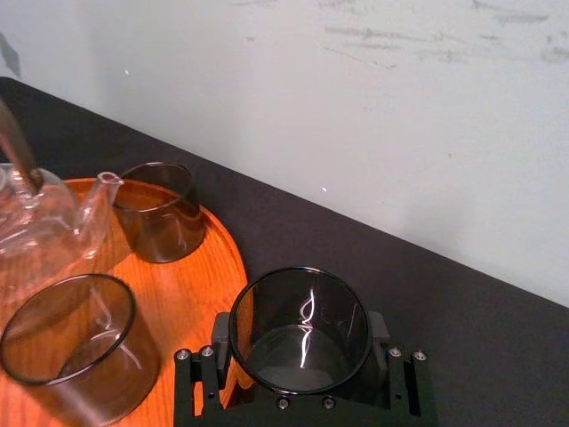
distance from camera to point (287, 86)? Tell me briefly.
32.1 centimeters, roughly.

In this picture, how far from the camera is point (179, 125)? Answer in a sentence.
That's 44.8 centimeters.

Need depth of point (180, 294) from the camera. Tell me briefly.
27.2 centimeters.

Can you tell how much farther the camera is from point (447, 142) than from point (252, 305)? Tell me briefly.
7.6 centimeters behind.

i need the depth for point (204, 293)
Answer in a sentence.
The depth is 27.3 centimeters.

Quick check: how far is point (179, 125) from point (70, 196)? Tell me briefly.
About 21.1 centimeters apart.

